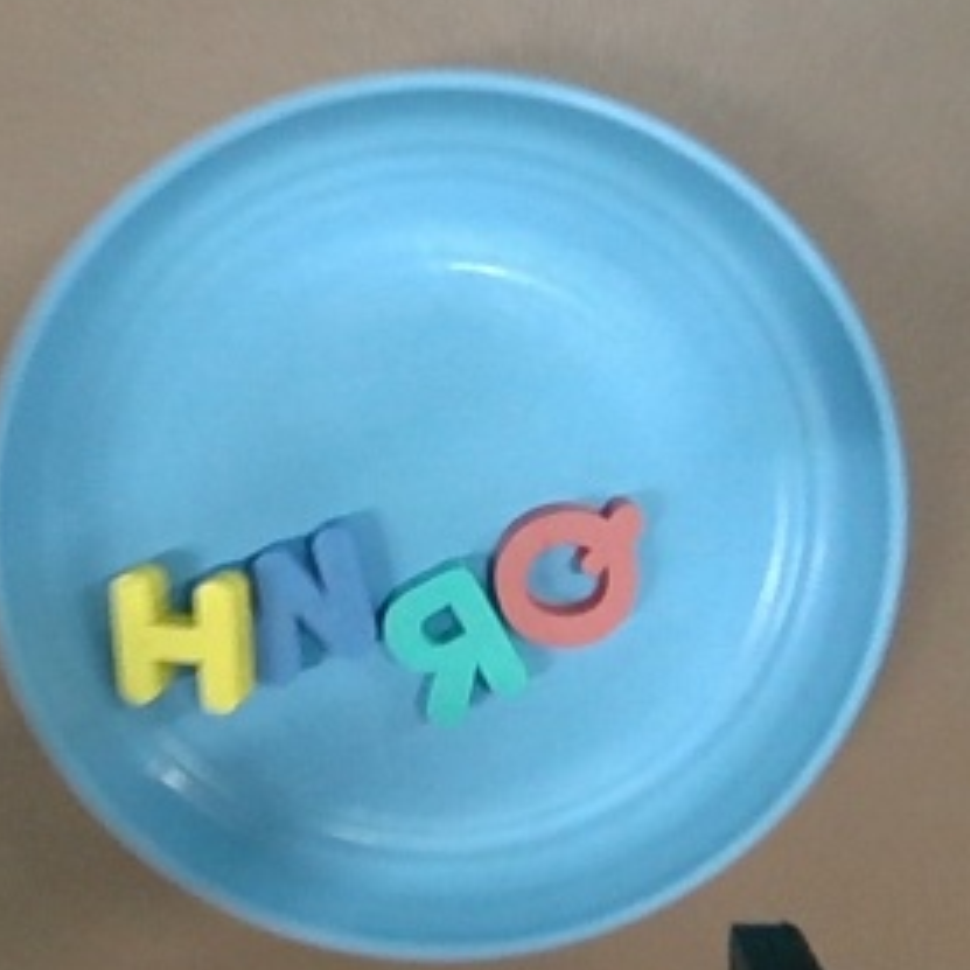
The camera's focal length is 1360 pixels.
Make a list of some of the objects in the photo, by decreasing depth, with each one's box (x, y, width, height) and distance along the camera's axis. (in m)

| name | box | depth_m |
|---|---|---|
| blue letter N | [252, 522, 126, 161] | 0.311 |
| yellow letter H | [109, 564, 147, 150] | 0.303 |

